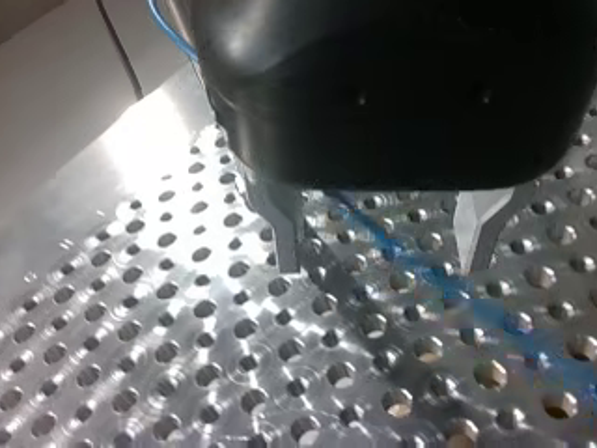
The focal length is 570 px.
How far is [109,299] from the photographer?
22.5 centimetres

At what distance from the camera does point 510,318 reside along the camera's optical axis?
0.174m

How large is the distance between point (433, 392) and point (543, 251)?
0.209ft

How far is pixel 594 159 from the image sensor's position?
0.686ft

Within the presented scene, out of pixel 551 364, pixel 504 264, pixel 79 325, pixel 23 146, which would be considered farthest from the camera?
pixel 23 146

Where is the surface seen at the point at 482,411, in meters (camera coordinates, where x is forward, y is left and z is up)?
(0.156, -0.052, -0.053)

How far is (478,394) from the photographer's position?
16.0 centimetres

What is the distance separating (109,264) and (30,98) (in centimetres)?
189.1

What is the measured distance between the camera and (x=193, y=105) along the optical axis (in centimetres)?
30.9

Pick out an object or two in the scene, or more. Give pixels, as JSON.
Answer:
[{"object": "cable", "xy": [506, 323]}]

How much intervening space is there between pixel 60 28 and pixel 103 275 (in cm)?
228.9

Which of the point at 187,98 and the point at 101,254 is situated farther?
the point at 187,98

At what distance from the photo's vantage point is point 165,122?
0.304 meters

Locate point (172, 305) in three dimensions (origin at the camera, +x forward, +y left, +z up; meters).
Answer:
(0.215, 0.047, -0.030)

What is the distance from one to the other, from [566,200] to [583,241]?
0.020 metres

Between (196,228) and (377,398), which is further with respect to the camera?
(196,228)

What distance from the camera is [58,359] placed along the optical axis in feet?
0.701

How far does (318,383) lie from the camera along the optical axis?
0.176 metres
